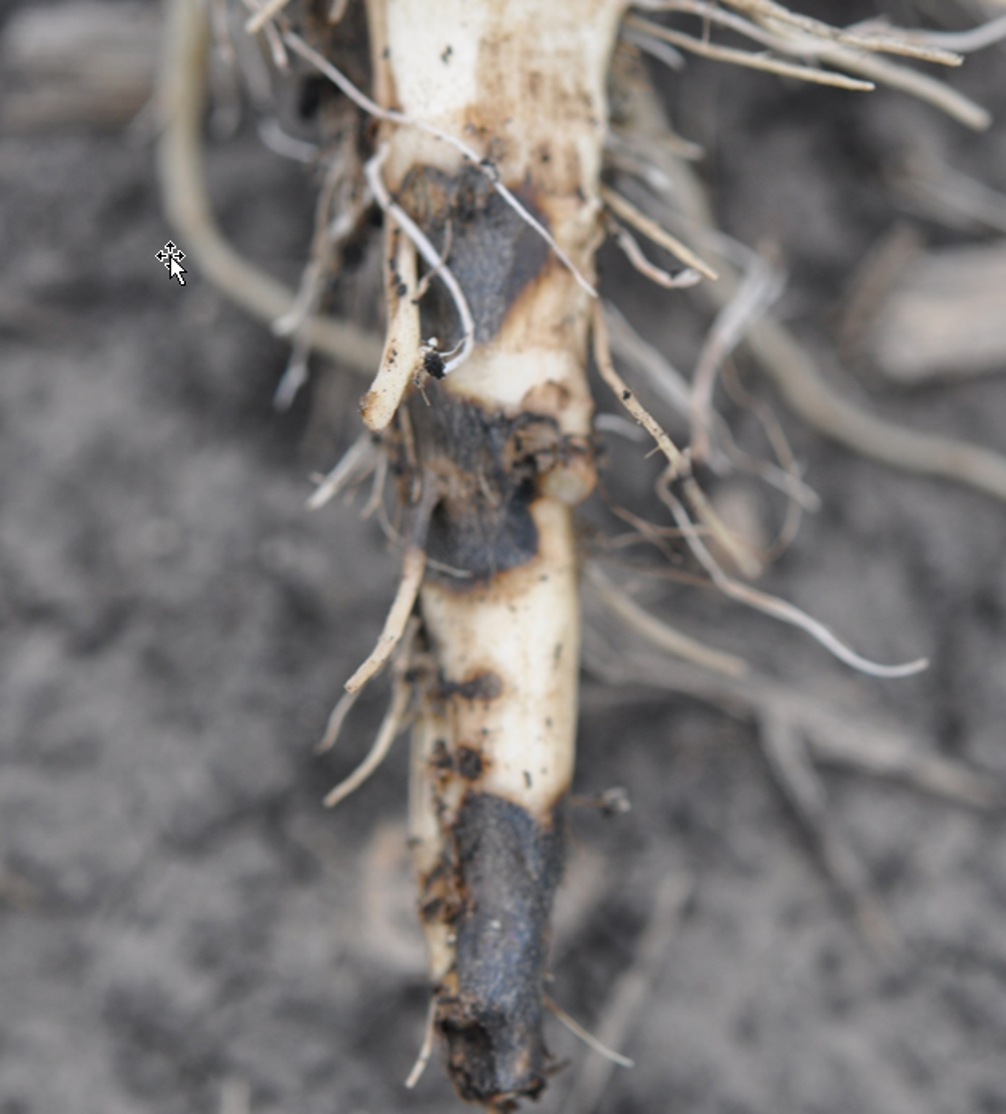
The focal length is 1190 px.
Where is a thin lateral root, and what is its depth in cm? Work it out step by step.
Pixel: (444, 138)
Endpoints: (286, 31), (596, 293)
Size in the image = sqrt((596 - 286)**2 + (293 - 31)**2) = 406 px
Physical size ~ 2.5 cm
Distance from the camera = focal length * physical size / size in the image = 1190 * 2.5 / 406 = 7.3 cm
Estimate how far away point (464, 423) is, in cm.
7.2
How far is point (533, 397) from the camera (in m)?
0.073
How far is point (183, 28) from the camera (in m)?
0.099
